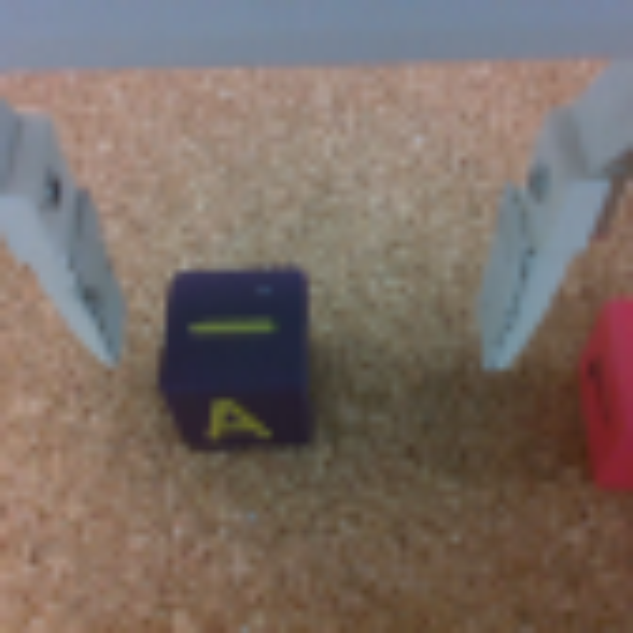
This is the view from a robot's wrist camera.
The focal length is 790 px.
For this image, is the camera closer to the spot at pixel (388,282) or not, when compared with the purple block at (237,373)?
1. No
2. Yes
1
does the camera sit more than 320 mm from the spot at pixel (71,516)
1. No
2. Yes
1
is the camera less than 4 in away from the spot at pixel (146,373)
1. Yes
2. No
2
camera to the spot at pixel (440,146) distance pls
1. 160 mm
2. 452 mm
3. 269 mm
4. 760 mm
3
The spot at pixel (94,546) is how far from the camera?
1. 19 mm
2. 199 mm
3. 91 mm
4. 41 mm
2
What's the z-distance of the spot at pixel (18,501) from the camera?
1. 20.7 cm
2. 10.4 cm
1
